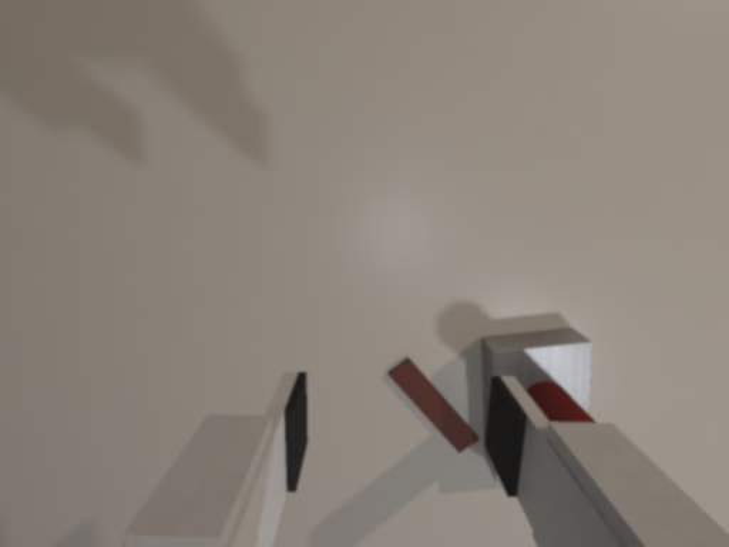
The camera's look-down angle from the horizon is 76 degrees.
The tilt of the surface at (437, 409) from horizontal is 0 degrees.
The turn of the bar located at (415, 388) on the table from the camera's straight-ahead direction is 37 degrees.
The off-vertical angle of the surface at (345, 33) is 90 degrees.
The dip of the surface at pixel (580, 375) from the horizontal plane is 0 degrees.
